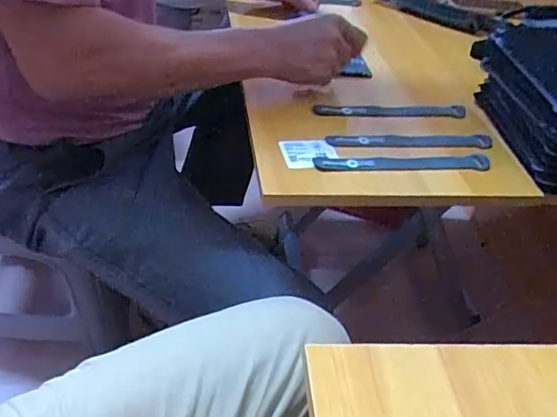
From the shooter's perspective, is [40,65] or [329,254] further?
[329,254]

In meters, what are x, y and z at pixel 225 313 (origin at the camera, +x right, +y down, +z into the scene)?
(-0.048, 0.095, 0.476)

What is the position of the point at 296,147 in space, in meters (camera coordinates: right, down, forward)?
(0.020, -0.067, 0.571)

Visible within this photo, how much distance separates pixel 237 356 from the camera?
0.421 m

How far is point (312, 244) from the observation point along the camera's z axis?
3.733 feet

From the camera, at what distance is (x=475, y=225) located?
0.844m

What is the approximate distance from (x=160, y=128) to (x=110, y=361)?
1.255ft

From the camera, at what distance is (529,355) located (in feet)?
1.284

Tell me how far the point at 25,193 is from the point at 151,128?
0.597 ft

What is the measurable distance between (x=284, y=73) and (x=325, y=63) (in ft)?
0.182

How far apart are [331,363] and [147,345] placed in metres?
0.165

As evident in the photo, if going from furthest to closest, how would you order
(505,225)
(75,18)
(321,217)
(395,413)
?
(321,217) → (505,225) → (75,18) → (395,413)

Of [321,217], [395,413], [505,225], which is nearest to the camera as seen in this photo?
[395,413]

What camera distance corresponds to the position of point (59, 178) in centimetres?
61.6

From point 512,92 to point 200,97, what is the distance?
37.4cm

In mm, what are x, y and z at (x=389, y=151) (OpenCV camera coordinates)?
(124, -64, 588)

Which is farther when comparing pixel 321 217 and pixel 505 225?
pixel 321 217

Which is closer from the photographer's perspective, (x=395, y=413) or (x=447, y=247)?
(x=395, y=413)

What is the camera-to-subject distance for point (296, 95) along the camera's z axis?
703 mm

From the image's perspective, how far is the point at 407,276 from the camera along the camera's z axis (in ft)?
2.959

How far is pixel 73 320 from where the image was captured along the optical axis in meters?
0.827

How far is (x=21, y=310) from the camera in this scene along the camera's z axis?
0.831m

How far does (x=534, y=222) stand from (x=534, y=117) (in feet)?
1.069
